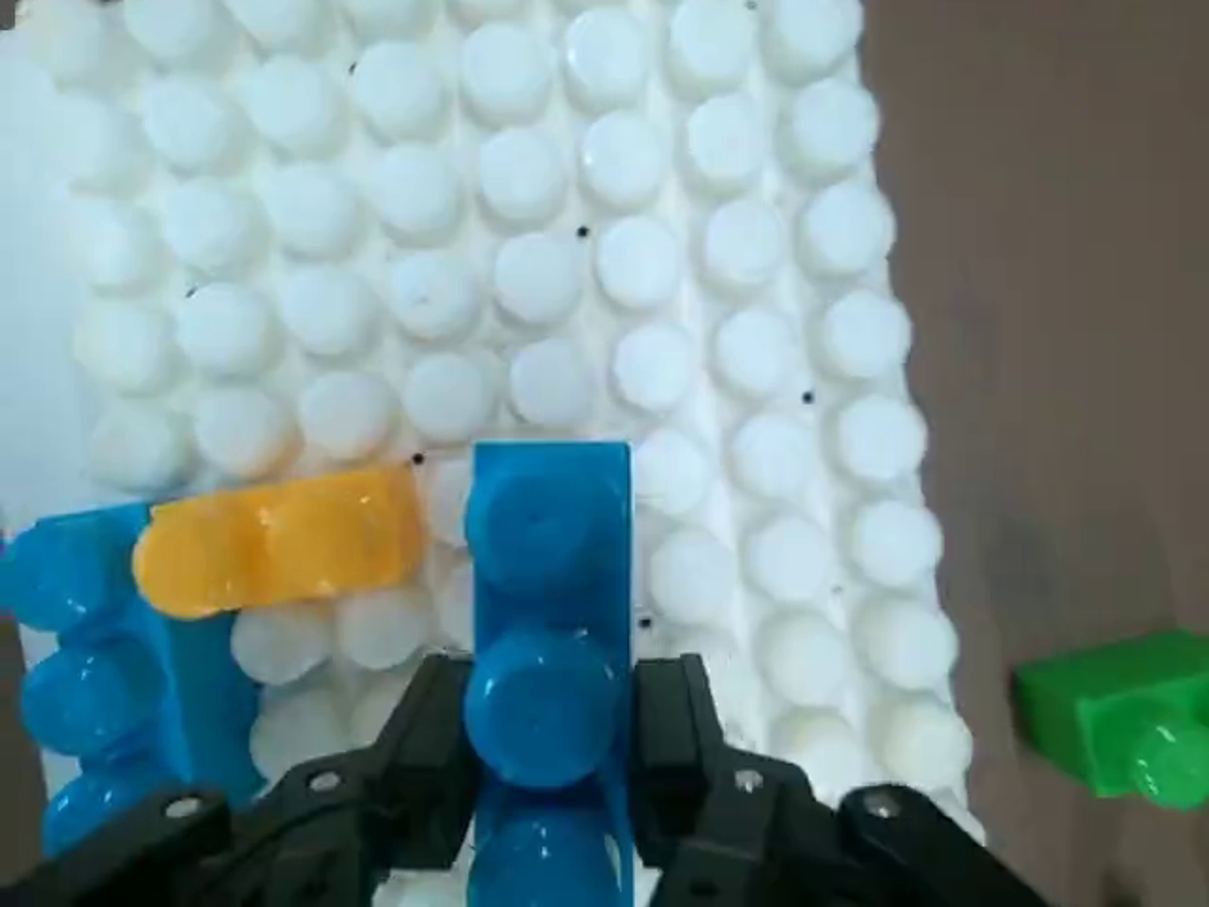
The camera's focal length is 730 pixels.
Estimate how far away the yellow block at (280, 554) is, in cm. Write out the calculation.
True size ≈ 3.1 cm
Edges: (269, 484), (289, 603)
Size in the image = √((289 - 269)² + (603 - 484)²) = 121 px
Depth = focal length × true size / size in the image = 730 × 3.1 / 121 = 18.7 cm
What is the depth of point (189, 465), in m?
0.221
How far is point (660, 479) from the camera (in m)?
0.217
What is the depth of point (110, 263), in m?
0.217
